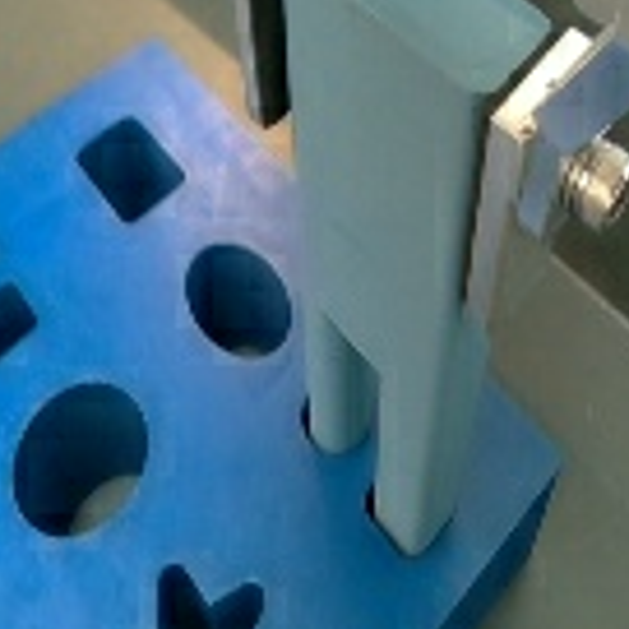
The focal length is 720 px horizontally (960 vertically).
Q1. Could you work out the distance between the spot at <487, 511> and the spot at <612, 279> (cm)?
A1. That's roughly 13.4 centimetres.

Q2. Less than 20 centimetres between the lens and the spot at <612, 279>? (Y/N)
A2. N

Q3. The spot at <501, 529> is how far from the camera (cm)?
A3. 22.2 centimetres or so.

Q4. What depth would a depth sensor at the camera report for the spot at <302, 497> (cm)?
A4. 22.9 centimetres.

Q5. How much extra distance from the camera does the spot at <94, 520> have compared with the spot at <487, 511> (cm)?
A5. 5.5 centimetres, approximately.

